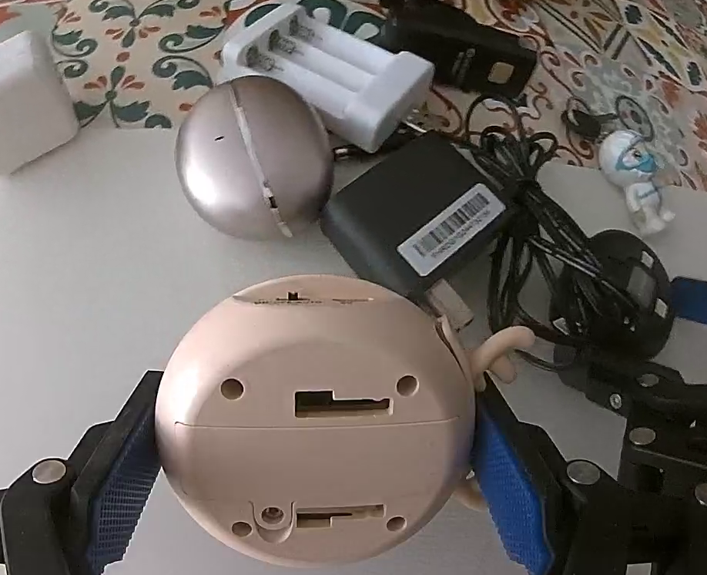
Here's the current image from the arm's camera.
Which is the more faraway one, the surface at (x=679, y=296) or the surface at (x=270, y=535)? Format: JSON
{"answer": "surface at (x=679, y=296)"}
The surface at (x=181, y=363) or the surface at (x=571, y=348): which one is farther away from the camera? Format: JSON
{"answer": "surface at (x=571, y=348)"}
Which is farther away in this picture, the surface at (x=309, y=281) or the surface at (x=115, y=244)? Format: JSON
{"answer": "surface at (x=115, y=244)"}
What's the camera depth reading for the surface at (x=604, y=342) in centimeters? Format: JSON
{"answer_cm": 15.1}
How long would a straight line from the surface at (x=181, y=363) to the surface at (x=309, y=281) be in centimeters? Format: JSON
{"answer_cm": 3.3}
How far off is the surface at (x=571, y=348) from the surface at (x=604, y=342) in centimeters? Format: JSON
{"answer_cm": 1.4}
